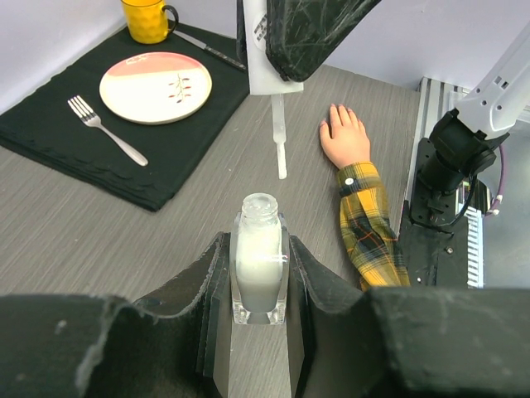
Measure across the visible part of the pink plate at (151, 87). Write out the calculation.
Real size ≈ 20.5 cm
Edge pixels: (99, 88), (210, 88)
Size in the image = 210 − 99 = 111 px
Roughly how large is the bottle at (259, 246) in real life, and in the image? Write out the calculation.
Real size ≈ 4.9 cm
Edge pixels: (259, 193), (259, 322)
Size in the image = 322 − 193 = 129 px
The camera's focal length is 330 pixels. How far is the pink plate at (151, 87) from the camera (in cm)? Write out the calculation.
Distance = focal length × real size ÷ size in the image = 330 × 20.5 ÷ 111 = 60.9 cm
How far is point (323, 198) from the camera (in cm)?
52.8
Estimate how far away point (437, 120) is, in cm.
65.9
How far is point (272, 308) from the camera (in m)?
0.118
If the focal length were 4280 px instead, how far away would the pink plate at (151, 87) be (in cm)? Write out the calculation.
Distance = focal length × real size ÷ size in the image = 4280 × 20.5 ÷ 111 = 790.5 cm
